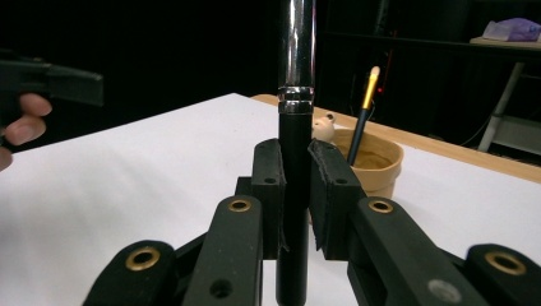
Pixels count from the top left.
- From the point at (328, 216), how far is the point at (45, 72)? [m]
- Approximately 0.243 m.
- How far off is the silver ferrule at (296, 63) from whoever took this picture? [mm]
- Somewhere near 83 mm.
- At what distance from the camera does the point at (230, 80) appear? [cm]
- 147.8 cm.
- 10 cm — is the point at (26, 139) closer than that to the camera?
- no
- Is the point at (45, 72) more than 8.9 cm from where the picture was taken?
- yes
